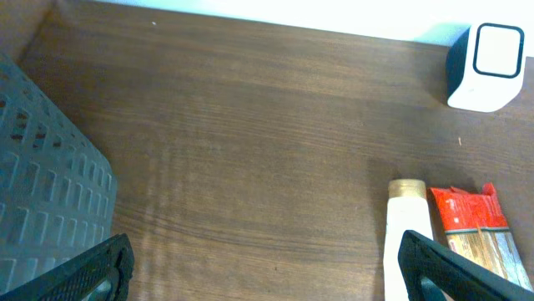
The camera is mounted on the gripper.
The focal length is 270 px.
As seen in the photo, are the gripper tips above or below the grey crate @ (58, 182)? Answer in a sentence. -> In the photo, the gripper tips are below the grey crate @ (58, 182).
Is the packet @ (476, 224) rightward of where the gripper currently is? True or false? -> True
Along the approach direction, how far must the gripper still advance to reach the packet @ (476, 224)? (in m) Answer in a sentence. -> The forward distance from the fingertips along the gripper's pointing direction to the packet @ (476, 224) is 0.200 m.
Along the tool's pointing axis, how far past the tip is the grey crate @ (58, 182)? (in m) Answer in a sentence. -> The grey crate @ (58, 182) lies ahead of the gripper tips, along the gripper axis, by 0.152 m.
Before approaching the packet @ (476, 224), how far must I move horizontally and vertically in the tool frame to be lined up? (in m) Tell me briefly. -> Shift 0.269 m to the right and 0.165 m down.
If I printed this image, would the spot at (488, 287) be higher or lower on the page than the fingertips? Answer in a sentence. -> In the image, the spot at (488, 287) appears lower than the fingertips.
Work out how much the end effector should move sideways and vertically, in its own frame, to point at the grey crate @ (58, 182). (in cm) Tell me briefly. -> Go 20.6 cm to the left and 7.2 cm down.
